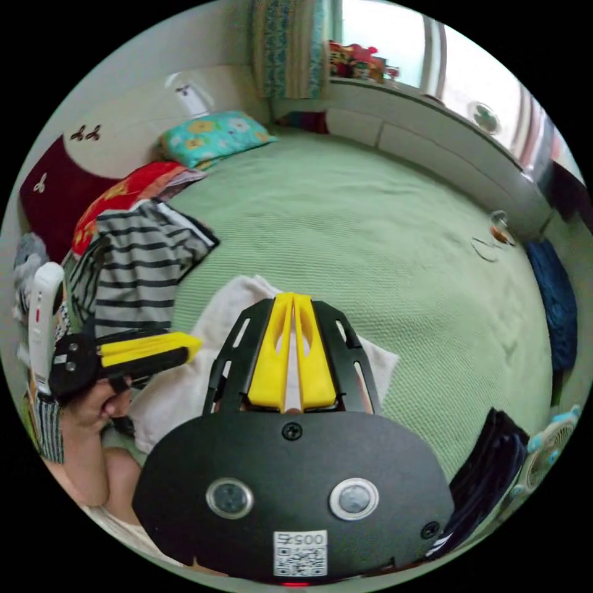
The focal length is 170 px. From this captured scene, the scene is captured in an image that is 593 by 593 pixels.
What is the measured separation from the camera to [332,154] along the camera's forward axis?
59.9 centimetres

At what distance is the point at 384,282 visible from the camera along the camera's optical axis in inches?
10.71

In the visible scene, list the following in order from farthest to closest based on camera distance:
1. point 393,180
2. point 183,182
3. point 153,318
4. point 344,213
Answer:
point 393,180 > point 183,182 > point 344,213 > point 153,318

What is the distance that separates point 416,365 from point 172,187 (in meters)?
0.81

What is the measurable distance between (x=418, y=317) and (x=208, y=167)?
860 millimetres

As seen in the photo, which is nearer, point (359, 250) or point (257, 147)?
point (359, 250)

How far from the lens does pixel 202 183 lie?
47.2 centimetres

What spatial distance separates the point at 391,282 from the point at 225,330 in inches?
10.86

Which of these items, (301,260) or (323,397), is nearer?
(323,397)

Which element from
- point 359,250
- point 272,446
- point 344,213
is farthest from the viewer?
point 344,213

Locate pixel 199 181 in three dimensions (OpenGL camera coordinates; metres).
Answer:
(-0.362, 0.438, -0.484)

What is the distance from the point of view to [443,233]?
0.37m

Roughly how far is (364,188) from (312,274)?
393 mm

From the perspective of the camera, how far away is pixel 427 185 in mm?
540

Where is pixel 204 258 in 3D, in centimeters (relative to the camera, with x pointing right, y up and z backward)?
(-17.9, 8.0, -29.4)

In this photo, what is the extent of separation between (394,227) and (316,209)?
0.19 m

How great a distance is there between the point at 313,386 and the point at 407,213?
21.07 inches

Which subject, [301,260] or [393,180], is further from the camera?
[393,180]

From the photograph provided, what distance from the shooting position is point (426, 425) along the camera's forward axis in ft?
0.54

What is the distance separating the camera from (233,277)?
27.4 cm

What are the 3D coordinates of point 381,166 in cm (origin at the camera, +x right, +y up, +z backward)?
(37.1, 59.6, -57.7)

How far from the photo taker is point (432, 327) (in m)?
0.23

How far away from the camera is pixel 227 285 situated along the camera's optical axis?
0.824ft
